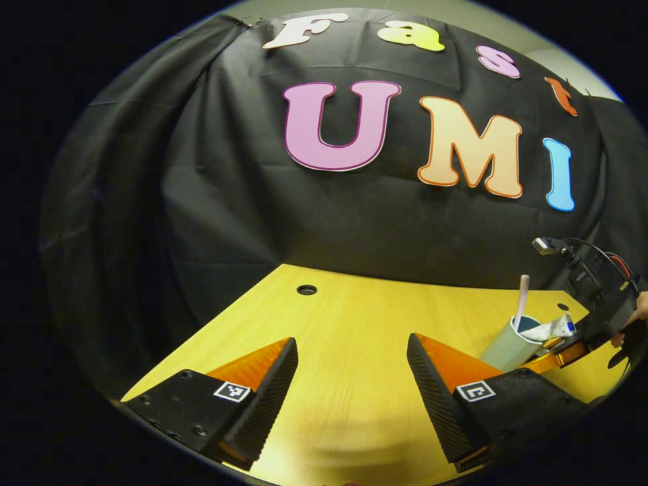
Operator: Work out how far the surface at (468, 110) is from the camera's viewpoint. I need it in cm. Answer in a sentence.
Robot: The surface at (468, 110) has a depth from the camera of 41 centimetres.
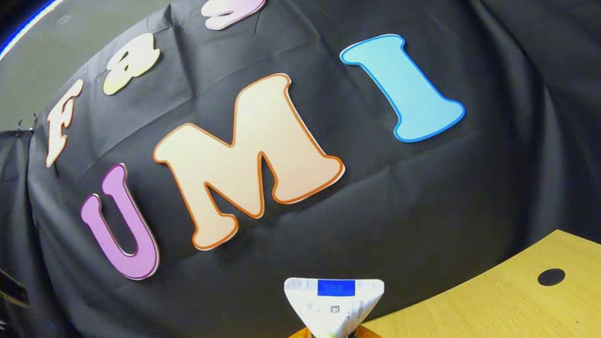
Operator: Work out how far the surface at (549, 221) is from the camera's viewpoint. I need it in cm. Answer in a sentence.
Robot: The surface at (549, 221) has a depth from the camera of 40 centimetres.
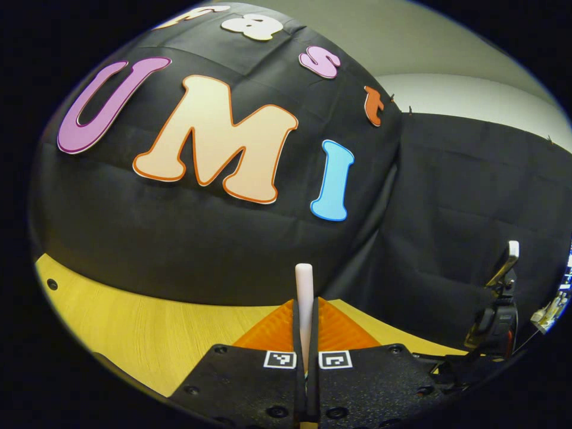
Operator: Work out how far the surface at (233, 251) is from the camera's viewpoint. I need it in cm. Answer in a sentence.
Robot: The surface at (233, 251) has a depth from the camera of 52 centimetres.
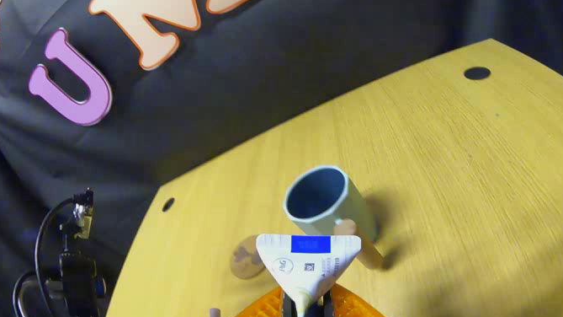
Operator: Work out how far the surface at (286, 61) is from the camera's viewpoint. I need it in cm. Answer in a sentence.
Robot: The surface at (286, 61) has a depth from the camera of 56 centimetres.
